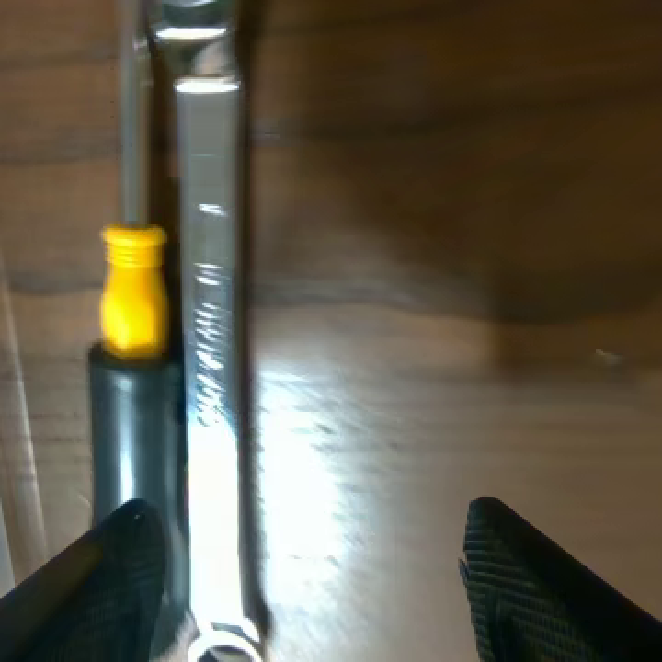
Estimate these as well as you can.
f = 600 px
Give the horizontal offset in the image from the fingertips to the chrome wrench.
Left 2.0cm
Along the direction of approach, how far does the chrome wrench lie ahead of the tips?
4.1cm
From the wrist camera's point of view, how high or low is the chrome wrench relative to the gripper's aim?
Up 7.4cm
